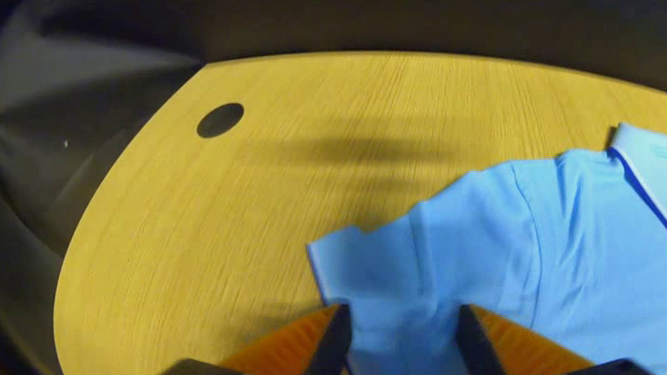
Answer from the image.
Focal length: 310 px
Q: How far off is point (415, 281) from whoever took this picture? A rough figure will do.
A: 15 cm
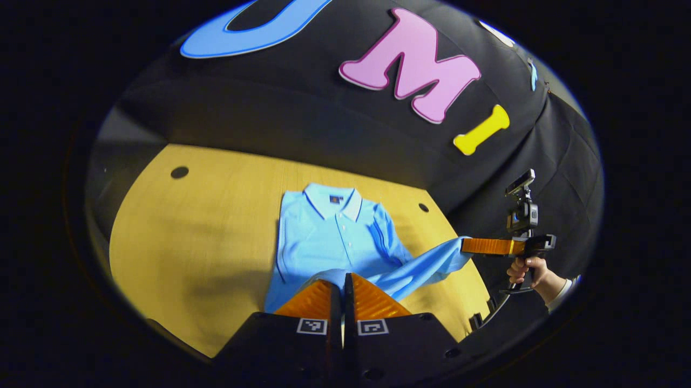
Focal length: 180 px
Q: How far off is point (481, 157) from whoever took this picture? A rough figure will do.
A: 56 cm
